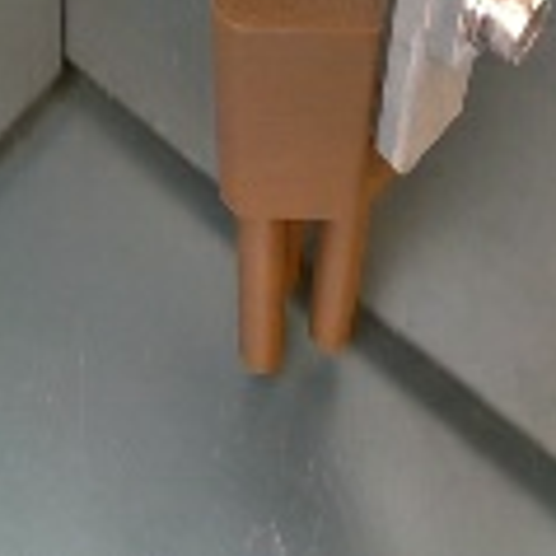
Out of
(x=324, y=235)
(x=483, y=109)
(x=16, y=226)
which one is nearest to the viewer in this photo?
(x=324, y=235)

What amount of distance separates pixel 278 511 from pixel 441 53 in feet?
0.380

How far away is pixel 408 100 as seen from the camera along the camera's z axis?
123 mm

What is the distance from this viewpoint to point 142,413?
0.212m

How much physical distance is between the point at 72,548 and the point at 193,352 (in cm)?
5.2

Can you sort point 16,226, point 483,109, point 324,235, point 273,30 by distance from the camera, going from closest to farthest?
point 273,30 → point 324,235 → point 483,109 → point 16,226

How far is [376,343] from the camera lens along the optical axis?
0.222 metres

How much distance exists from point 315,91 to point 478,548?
115mm

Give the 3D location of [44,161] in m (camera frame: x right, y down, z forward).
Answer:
(-0.079, -0.030, 0.246)

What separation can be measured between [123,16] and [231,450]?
11.3cm

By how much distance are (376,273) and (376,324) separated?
15 mm

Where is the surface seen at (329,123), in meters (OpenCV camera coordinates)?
(0.010, -0.022, 0.135)

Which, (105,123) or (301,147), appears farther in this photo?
(105,123)

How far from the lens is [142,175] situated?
24.5 centimetres

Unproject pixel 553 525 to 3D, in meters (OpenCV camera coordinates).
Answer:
(0.074, 0.050, 0.202)

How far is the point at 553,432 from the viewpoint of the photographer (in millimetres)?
197

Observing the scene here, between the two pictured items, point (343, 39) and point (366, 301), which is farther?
point (366, 301)

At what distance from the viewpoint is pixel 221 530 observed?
7.85 inches

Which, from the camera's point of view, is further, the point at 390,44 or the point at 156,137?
the point at 156,137

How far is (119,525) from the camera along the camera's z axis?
0.653ft

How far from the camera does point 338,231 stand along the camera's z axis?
0.171 m

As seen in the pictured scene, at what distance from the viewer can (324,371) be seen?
218 millimetres

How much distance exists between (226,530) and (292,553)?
1.8 centimetres
